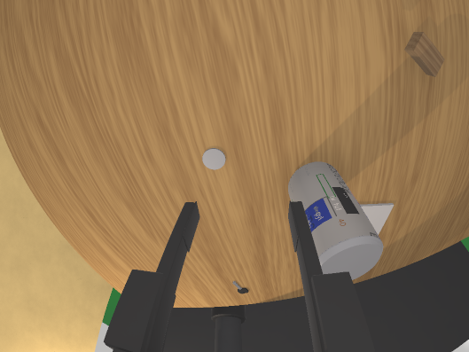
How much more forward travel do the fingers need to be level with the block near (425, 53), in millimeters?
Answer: 81 millimeters
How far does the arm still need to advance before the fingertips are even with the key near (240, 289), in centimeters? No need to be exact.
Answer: 11 centimeters
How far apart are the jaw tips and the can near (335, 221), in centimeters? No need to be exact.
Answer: 7 centimeters
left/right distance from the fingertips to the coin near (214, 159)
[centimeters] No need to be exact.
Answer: left by 4 centimeters
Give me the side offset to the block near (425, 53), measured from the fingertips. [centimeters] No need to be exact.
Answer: right by 19 centimeters
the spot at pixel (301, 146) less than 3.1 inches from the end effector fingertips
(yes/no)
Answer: no
